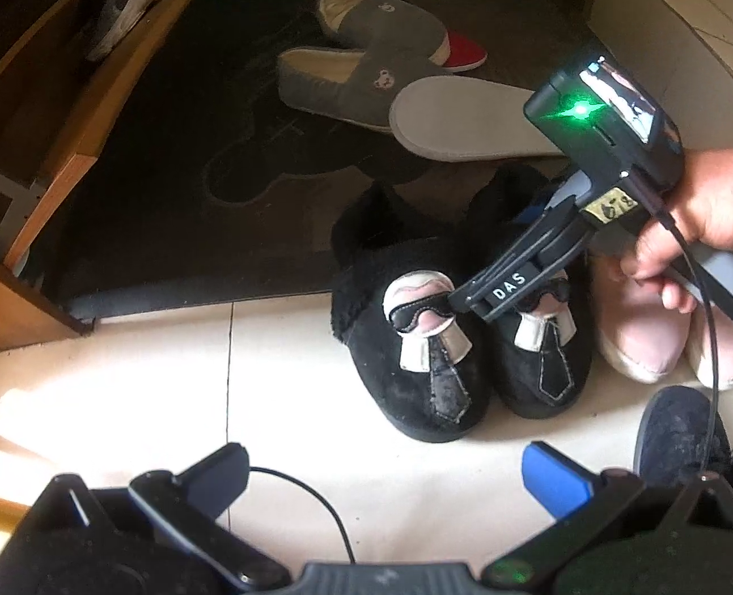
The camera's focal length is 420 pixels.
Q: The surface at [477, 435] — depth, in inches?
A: 13.3 in.
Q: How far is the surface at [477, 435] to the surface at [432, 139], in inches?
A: 11.7 in.
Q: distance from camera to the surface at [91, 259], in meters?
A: 0.457 m.
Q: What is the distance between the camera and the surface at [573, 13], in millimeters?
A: 658 mm.
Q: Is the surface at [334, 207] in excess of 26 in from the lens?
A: No.
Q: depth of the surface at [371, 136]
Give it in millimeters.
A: 493 mm.
